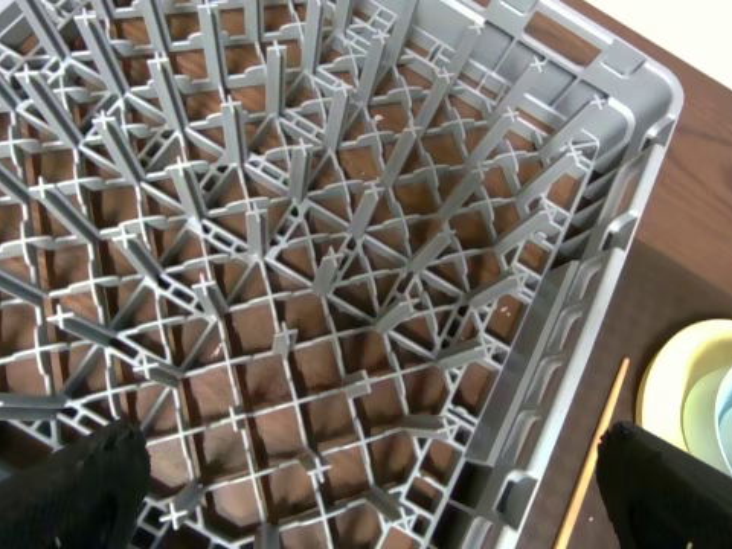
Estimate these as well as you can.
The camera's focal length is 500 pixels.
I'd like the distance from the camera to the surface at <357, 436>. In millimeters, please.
Around 350 millimeters.
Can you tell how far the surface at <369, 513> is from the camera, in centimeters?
Around 34.1 centimeters.
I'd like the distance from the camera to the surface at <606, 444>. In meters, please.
Around 0.094 meters.
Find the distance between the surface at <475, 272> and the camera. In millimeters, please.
Around 399 millimeters.
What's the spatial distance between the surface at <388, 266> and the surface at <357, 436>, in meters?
Around 0.128 meters.
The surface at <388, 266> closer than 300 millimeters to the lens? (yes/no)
No.
